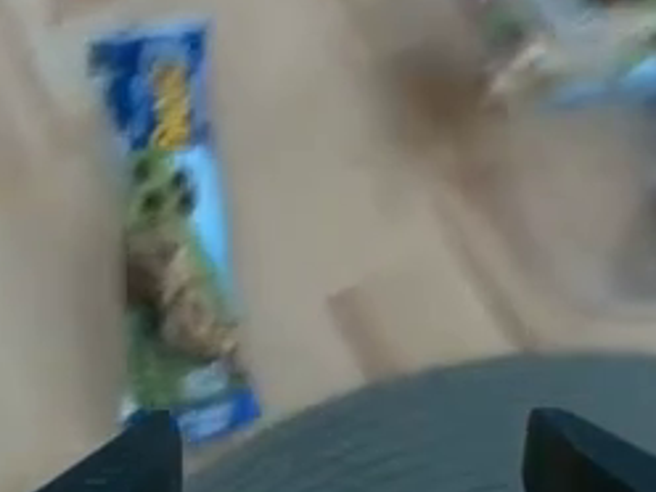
Has point column 91, row 107 got more than 0.1 metres of space between it and the camera? Reply YES or NO.

YES.

Measure the straight-line distance from point column 501, row 35 to point column 551, row 310.

Estimated: 0.086 metres.

Estimate, in the real 3D scene, the distance from point column 535, row 268 to point column 91, row 107.

0.152 metres

Tell me the distance between the camera and point column 244, row 194.

The depth is 0.274 metres.

Of point column 14, row 1 and point column 551, row 310, which one is farther from the camera?

Point column 14, row 1 sits farther back.

Report the depth value at point column 11, row 247.

I'd say 0.267 metres.

Say the depth of point column 535, row 268.

It's 0.266 metres away.

At what distance from the camera does point column 501, row 35 appear?

Close to 0.273 metres.

